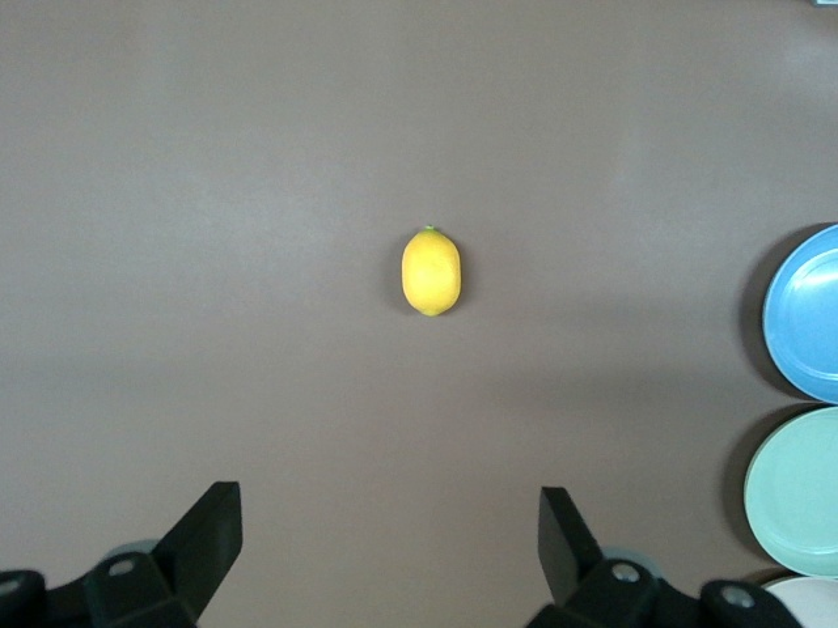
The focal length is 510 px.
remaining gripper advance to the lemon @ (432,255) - 35.4 cm
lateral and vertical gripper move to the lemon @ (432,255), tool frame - 1.9 cm right, then 9.5 cm up
